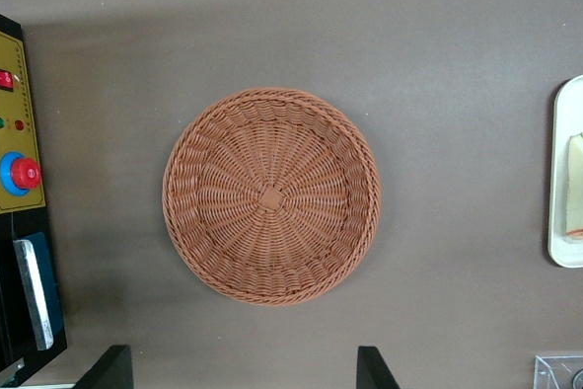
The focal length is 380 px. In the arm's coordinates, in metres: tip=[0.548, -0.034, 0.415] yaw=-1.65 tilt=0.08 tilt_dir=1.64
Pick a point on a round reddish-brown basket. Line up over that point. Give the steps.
Round reddish-brown basket: at (271, 185)
Where the gripper would land: (286, 216)
Error right in the picture ≈ -0.021 m
Error up in the picture ≈ 0.046 m
Picture right, in the arm's axes = (cos(yaw), sin(yaw)) = (cos(-1.65), sin(-1.65)) = (-0.079, -0.997)
Picture up, in the arm's axes = (-sin(yaw), cos(yaw)) = (0.997, -0.079)
Move = error right * picture right + error up * picture up = -0.021 * (-0.079, -0.997) + 0.046 * (0.997, -0.079) = (0.048, 0.017) m
Goal = tip + move = (0.548, -0.034) + (0.048, 0.017) = (0.596, -0.017) m
Distance to move = sqrt(0.048^2 + 0.017^2) = 0.051 m
Lined up before the move (within 0.02 m)? 0.051 >= 0.02, so no
